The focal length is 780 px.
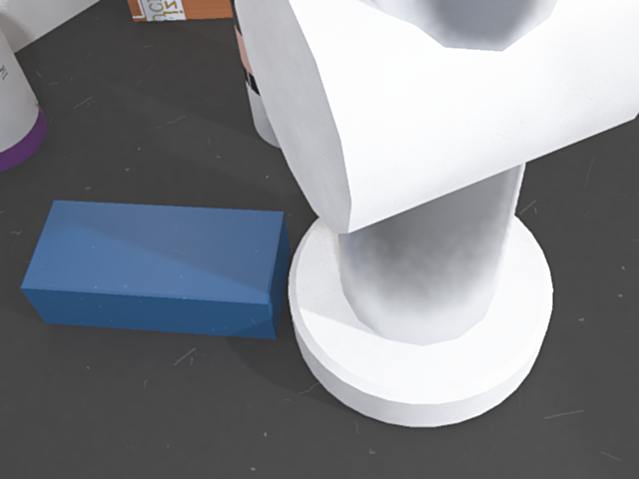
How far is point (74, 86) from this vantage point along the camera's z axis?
52.4 cm

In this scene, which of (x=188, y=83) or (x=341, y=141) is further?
(x=188, y=83)

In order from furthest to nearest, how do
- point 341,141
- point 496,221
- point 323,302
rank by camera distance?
1. point 323,302
2. point 496,221
3. point 341,141

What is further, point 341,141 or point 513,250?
point 513,250

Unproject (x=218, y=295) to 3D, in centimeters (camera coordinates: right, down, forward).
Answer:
(-4.9, 2.7, 37.7)

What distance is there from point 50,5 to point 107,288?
263 millimetres

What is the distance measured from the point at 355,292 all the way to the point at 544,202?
0.152m

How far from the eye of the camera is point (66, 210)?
414 mm

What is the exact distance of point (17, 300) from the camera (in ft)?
1.407

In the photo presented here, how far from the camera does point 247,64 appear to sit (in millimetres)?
437

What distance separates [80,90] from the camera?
521 mm

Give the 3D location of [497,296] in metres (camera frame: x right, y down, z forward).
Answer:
(0.084, 0.027, 0.370)

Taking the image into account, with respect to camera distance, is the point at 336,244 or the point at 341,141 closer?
the point at 341,141

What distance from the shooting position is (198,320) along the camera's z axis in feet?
1.299

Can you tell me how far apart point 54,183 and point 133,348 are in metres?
0.131

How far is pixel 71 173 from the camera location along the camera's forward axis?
48.0cm

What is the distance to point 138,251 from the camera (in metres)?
0.395

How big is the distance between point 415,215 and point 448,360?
0.332 ft

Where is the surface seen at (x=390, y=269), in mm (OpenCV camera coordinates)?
(28, 12, 311)

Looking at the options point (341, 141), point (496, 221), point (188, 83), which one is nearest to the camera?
point (341, 141)

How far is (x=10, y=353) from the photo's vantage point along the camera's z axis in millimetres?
410

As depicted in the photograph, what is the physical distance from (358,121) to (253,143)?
28.2cm

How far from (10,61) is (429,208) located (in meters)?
0.298
